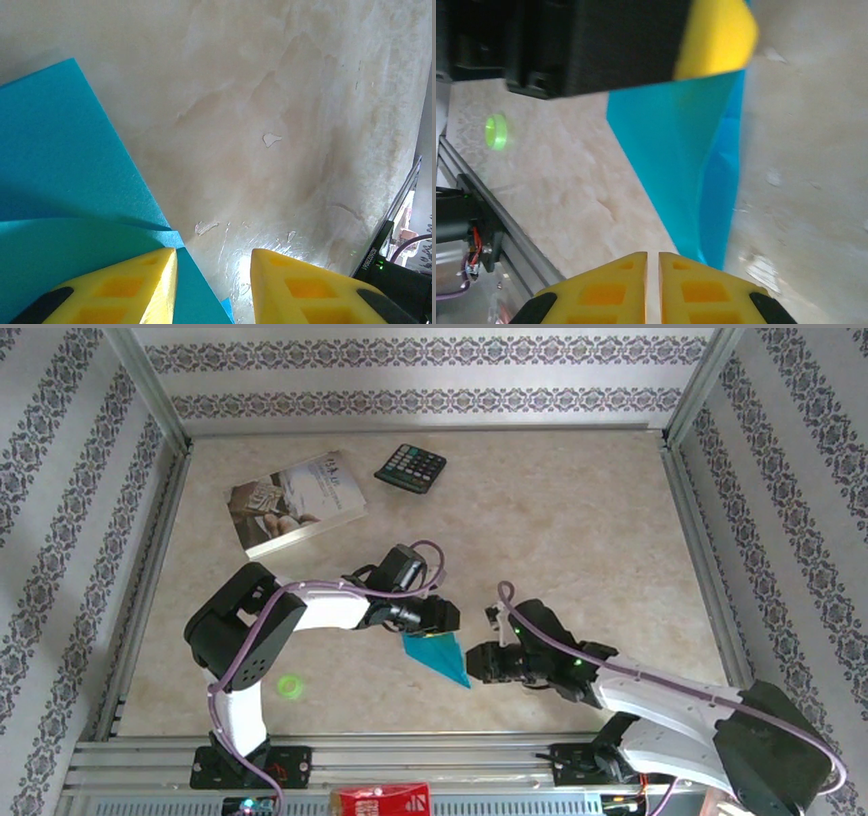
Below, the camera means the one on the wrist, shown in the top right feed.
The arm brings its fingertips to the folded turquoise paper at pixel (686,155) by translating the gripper 1.8cm right, 1.4cm up and 6.4cm forward.
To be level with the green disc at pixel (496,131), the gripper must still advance 23.9cm.
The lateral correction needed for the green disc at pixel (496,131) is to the left.
